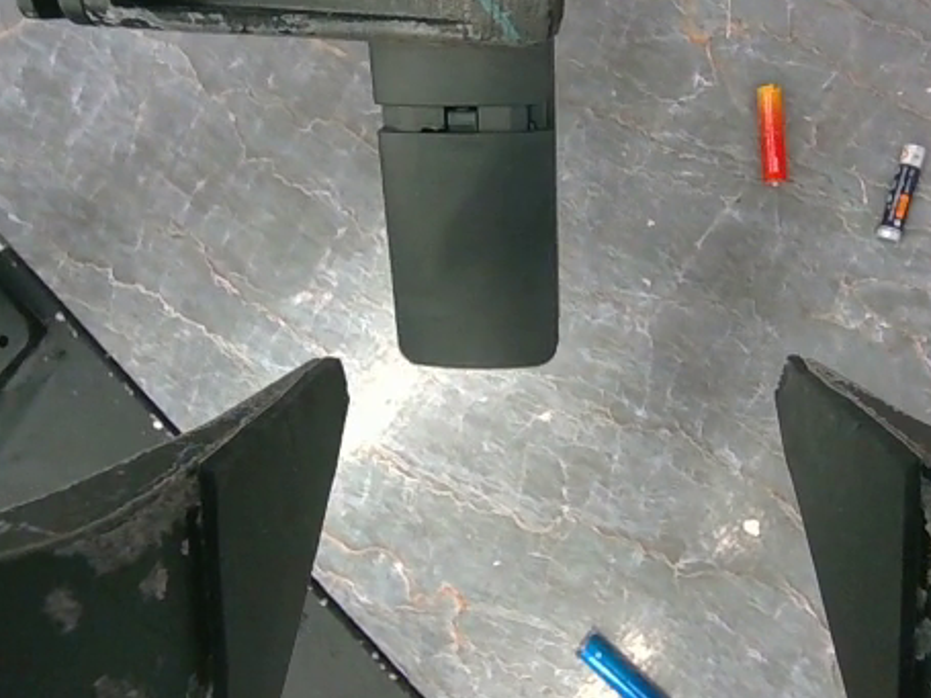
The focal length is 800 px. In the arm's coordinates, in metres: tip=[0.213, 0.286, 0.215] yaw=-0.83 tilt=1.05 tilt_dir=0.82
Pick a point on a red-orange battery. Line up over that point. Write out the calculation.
Red-orange battery: pixel (774, 164)
Where the gripper would land: (625, 394)
Offset right in the picture ≈ 0.066 m
Offset up in the picture ≈ 0.096 m
Picture right, in the arm's axes = (cos(yaw), sin(yaw)) = (cos(-0.83), sin(-0.83)) = (0.675, -0.738)
Picture up, in the arm's axes = (-sin(yaw), cos(yaw)) = (0.738, 0.675)
Move = offset right · picture right + offset up · picture up = 0.066 · (0.675, -0.738) + 0.096 · (0.738, 0.675) = (0.115, 0.016) m
New position = tip + move = (0.213, 0.286) + (0.115, 0.016) = (0.328, 0.302) m
Distance to move = √(0.115² + 0.016²) = 0.116 m
Lined up already (within 0.02 m)? 0.116 ≥ 0.02, so no
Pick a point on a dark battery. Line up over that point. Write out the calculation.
Dark battery: pixel (903, 193)
Where the gripper would land: (625, 394)
Offset right in the picture ≈ 0.120 m
Offset up in the picture ≈ 0.082 m
Picture right, in the arm's axes = (cos(yaw), sin(yaw)) = (cos(-0.83), sin(-0.83)) = (0.675, -0.738)
Picture up, in the arm's axes = (-sin(yaw), cos(yaw)) = (0.738, 0.675)
Move = offset right · picture right + offset up · picture up = 0.120 · (0.675, -0.738) + 0.082 · (0.738, 0.675) = (0.142, -0.033) m
New position = tip + move = (0.213, 0.286) + (0.142, -0.033) = (0.355, 0.253) m
Distance to move = √(0.142² + (-0.033)²) = 0.146 m
Lined up already (within 0.02 m)? 0.146 ≥ 0.02, so no
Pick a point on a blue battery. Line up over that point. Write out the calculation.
Blue battery: pixel (598, 653)
Where the gripper would land: (625, 394)
Offset right in the picture ≈ -0.013 m
Offset up in the picture ≈ -0.106 m
Picture right, in the arm's axes = (cos(yaw), sin(yaw)) = (cos(-0.83), sin(-0.83)) = (0.675, -0.738)
Picture up, in the arm's axes = (-sin(yaw), cos(yaw)) = (0.738, 0.675)
Move = offset right · picture right + offset up · picture up = -0.013 · (0.675, -0.738) + (-0.106) · (0.738, 0.675) = (-0.087, -0.062) m
New position = tip + move = (0.213, 0.286) + (-0.087, -0.062) = (0.126, 0.224) m
Distance to move = √((-0.087)² + (-0.062)²) = 0.107 m
Lined up already (within 0.02 m)? 0.107 ≥ 0.02, so no
